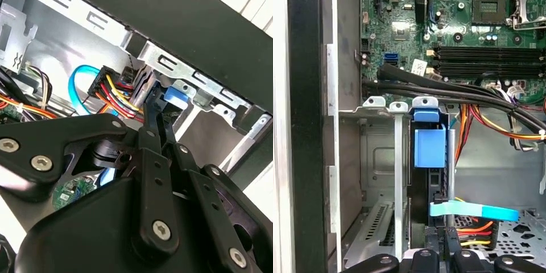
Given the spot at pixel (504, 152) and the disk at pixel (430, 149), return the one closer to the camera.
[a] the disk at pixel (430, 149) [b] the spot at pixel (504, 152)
[a]
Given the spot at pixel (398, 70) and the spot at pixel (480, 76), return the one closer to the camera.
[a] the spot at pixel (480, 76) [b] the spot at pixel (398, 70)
[b]
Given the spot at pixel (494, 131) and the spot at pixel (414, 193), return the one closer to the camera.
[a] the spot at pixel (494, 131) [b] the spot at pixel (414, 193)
[b]
